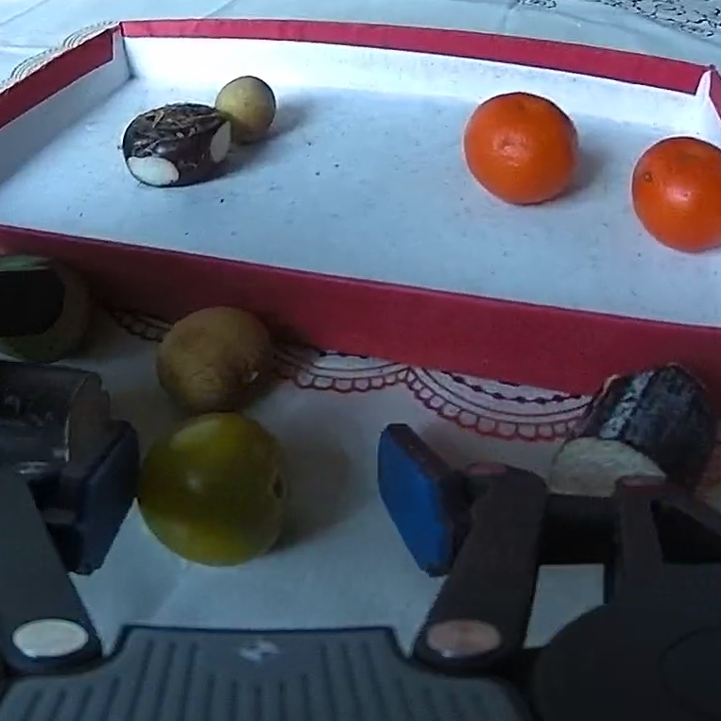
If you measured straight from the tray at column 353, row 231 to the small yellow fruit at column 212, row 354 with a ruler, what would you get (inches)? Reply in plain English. Estimated: 3.5 inches.
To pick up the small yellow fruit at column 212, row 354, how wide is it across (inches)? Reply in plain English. Probably around 1.0 inches.
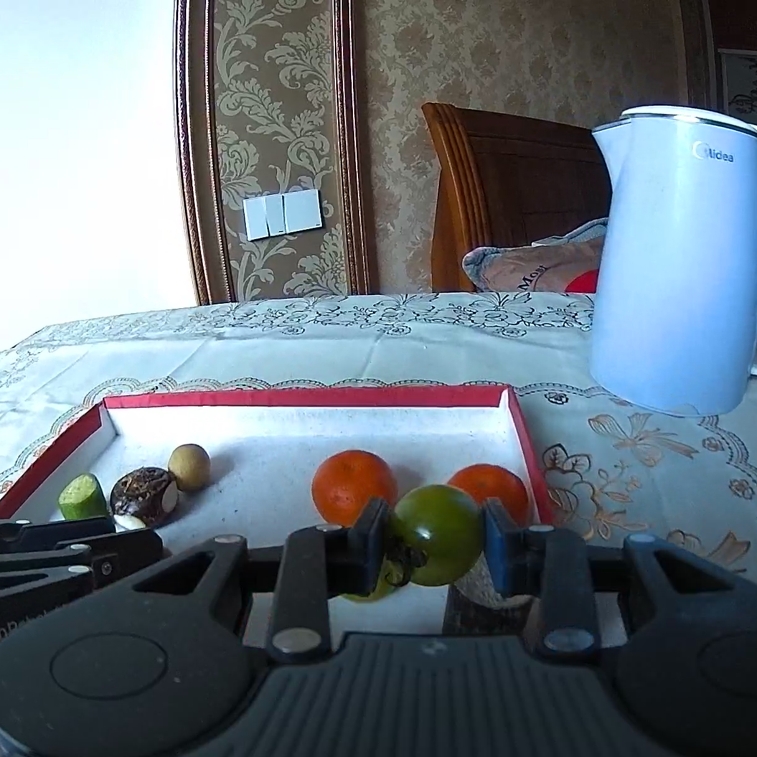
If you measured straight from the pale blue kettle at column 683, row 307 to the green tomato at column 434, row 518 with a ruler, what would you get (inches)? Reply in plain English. Estimated: 10.7 inches.
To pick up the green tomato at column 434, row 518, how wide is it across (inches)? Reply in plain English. Probably around 0.8 inches.
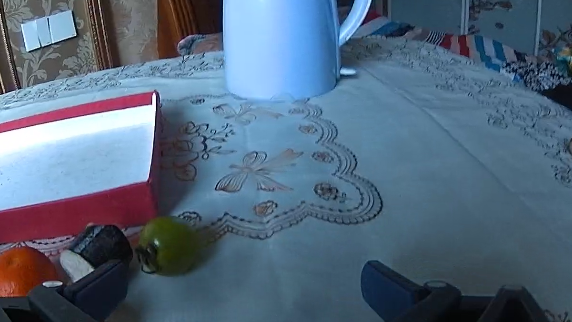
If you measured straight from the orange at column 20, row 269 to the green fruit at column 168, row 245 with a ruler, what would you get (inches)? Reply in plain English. Estimated: 3.3 inches.
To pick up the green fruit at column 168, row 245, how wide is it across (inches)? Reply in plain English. Probably around 1.3 inches.
